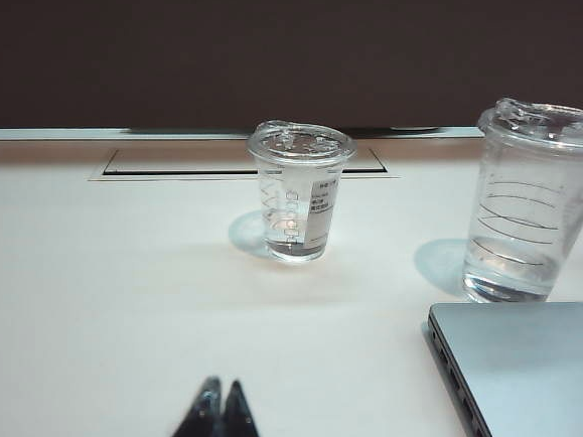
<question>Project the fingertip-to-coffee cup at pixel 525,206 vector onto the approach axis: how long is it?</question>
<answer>about 21.6 cm</answer>
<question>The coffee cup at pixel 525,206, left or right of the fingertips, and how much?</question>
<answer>18.3 cm right</answer>
